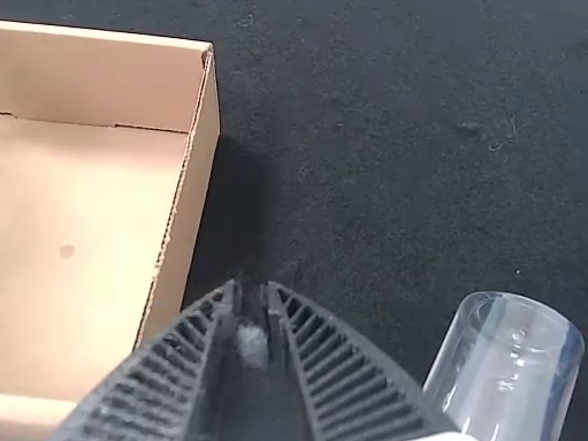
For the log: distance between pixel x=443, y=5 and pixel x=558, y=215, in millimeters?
155mm.
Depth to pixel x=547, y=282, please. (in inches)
8.6in.
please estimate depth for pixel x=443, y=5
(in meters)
0.319m.
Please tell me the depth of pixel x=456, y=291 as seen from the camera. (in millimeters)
216mm.
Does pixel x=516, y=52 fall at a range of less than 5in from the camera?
No.
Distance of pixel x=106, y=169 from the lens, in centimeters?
24.2cm.
